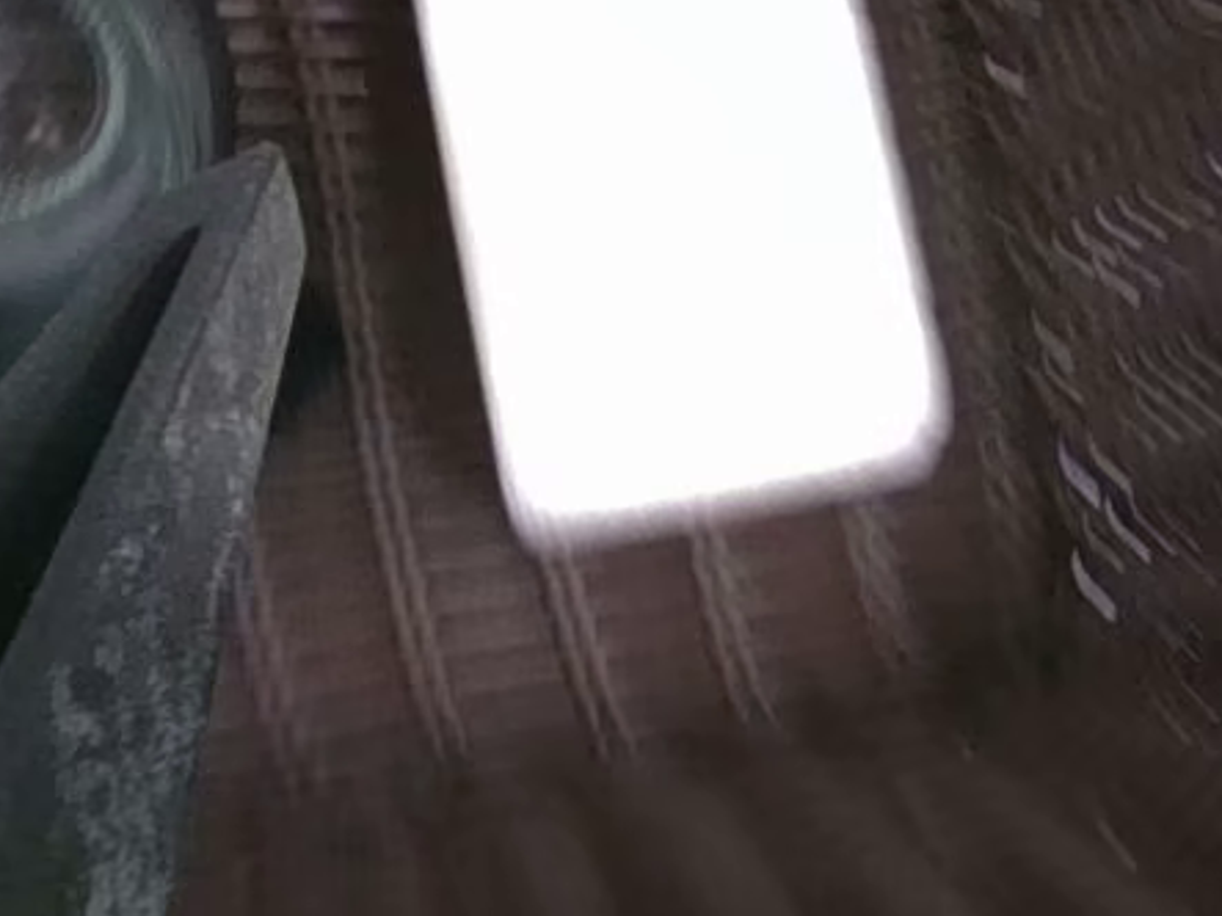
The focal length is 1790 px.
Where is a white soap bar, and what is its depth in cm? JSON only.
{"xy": [666, 136], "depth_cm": 28.3}
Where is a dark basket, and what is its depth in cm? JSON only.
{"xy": [862, 862], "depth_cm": 22.1}
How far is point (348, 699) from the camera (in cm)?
25.6
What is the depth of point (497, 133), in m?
0.28
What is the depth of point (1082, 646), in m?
0.27
